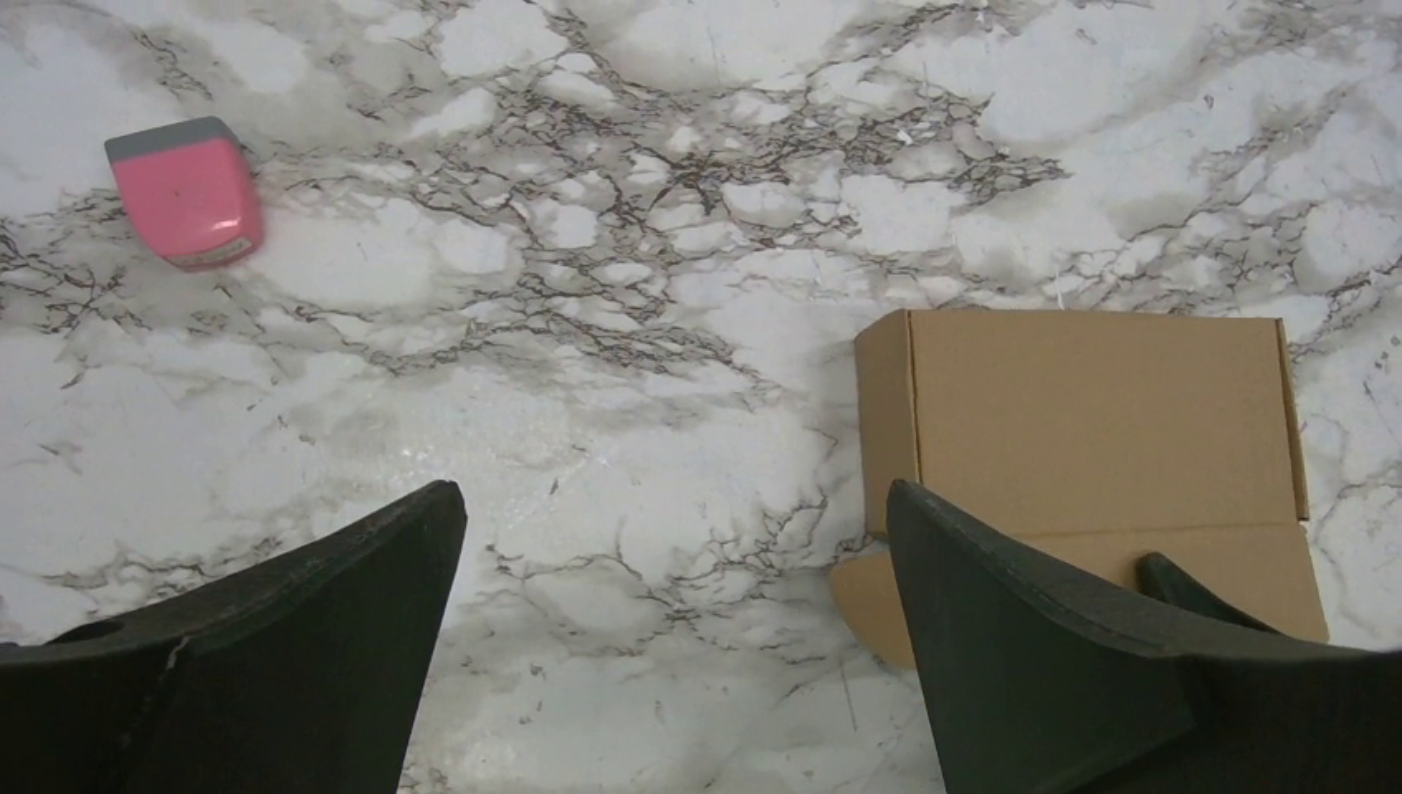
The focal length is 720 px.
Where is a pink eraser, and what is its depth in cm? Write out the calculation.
Position in the image: (182, 174)
Edges: (166, 126), (211, 267)
Apparent size = sqrt((211 - 166)^2 + (267 - 126)^2) = 148 px
Physical size ≈ 5.7 cm
Distance from the camera = focal length * physical size / apparent size = 720 * 5.7 / 148 = 27.7 cm
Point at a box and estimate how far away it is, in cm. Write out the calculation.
Position in the image: (1093, 425)
Edges: (863, 461), (1304, 480)
Apparent size = sqrt((1304 - 863)^2 + (480 - 461)^2) = 441 px
Physical size ≈ 18.8 cm
Distance from the camera = focal length * physical size / apparent size = 720 * 18.8 / 441 = 30.7 cm
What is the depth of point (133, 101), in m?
0.301
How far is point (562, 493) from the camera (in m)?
0.306
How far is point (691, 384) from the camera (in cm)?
32.2
